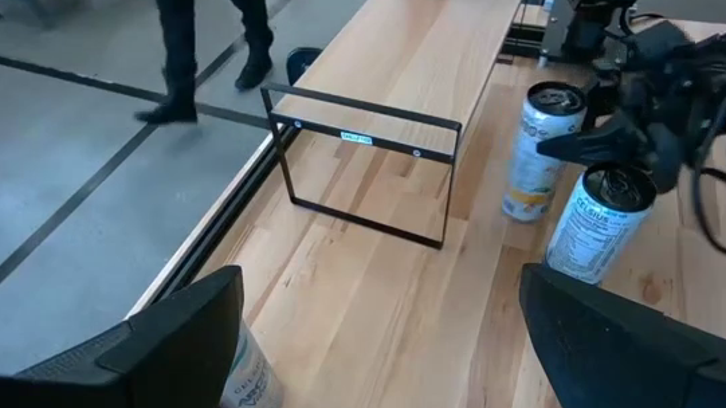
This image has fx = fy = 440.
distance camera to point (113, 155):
1.96 m
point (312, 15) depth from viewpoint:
2.73 m
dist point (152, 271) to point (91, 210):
0.48 m
